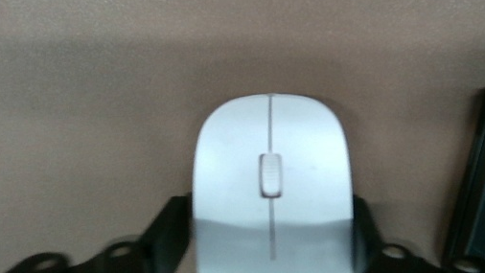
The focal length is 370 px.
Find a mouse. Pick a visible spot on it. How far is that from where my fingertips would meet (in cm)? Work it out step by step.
Where the fingertips would meet: at (268, 233), depth ≈ 16.4 cm
Mouse: at (272, 185), depth ≈ 12.6 cm
Ahead = object depth - fingertip depth = 12.6 - 16.4 = -3.8 cm
Right of the fingertips ≈ 0.4 cm
Down from the fingertips ≈ -3.1 cm
Distance = sqrt(ahead^2 + right^2 + down^2) = sqrt((-3.8)^2 + 0.4^2 + (-3.1)^2) = 4.9 cm
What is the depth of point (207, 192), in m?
0.128
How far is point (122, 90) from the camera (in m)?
0.143
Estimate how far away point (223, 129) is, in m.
0.129
